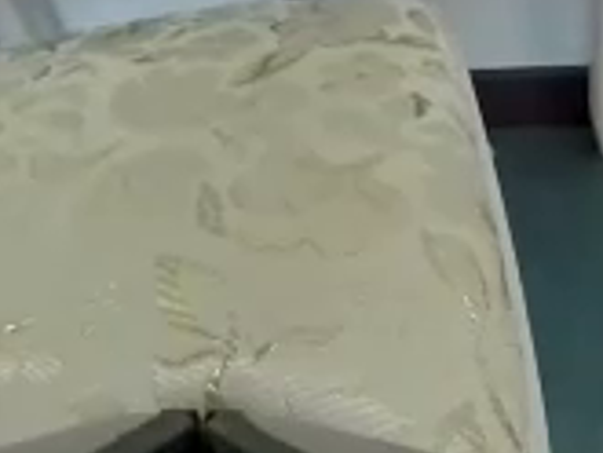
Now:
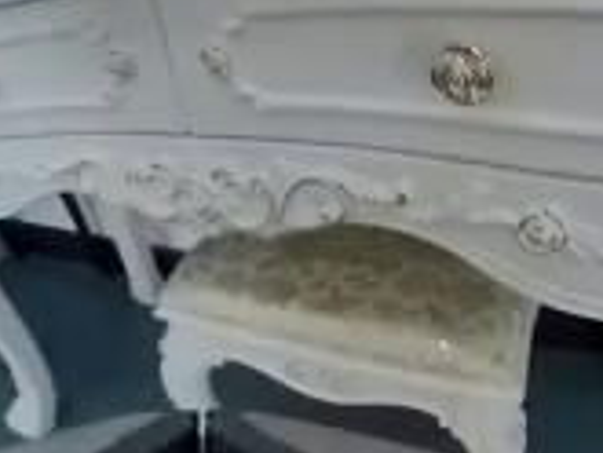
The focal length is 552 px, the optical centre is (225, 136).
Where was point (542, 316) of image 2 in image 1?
[487, 90]
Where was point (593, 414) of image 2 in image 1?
[562, 185]
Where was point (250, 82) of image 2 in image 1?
out of view
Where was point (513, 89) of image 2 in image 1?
out of view
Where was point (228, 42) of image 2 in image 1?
out of view
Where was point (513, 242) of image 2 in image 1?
out of view
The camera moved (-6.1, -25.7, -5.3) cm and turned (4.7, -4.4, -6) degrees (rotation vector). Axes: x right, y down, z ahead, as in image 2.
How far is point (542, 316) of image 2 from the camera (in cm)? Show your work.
In image 1: (487, 90)
Lens distortion: too large to triangulate
Depth by eye ≈ 81.5 cm
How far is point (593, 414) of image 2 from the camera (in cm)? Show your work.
In image 1: (562, 185)
Lens distortion: too large to triangulate
Depth by eye ≈ 70.7 cm
